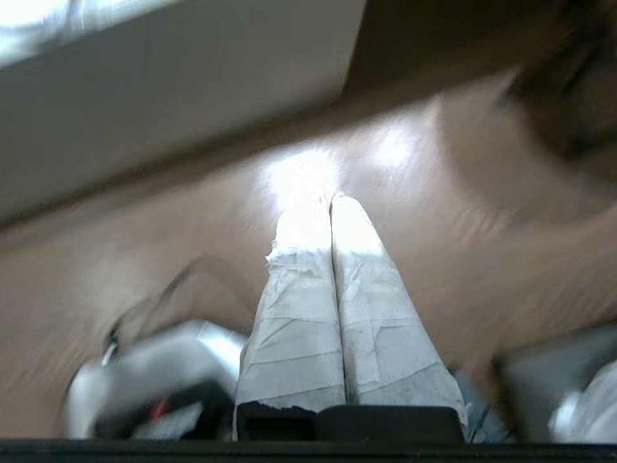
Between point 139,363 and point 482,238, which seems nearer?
point 139,363

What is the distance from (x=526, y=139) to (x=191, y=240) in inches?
32.32

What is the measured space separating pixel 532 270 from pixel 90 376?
94.7 cm

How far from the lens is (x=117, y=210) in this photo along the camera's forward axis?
97.2 cm

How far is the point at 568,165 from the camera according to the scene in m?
0.979

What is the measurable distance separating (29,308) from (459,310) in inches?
39.92

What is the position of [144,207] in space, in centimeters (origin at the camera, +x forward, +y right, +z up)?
(97.2, -39.4, 5.7)

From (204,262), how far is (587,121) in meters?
0.968

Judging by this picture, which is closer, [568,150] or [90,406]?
[90,406]

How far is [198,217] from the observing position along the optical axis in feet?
3.186

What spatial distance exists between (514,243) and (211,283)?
71.2 centimetres

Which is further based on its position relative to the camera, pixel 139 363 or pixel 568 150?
pixel 568 150

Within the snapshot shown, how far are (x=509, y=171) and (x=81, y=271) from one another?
1037mm

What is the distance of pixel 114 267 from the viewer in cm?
96.4

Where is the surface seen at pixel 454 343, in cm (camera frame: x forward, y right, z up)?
(95.2, 32.9, -25.6)

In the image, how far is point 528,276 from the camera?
963 millimetres

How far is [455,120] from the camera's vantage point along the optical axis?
0.980 metres

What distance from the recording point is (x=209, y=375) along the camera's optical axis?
705mm

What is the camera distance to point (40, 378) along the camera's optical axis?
3.111ft

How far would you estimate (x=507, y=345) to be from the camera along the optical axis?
3.134 feet

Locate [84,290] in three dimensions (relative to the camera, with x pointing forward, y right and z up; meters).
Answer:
(0.960, -0.538, -0.141)
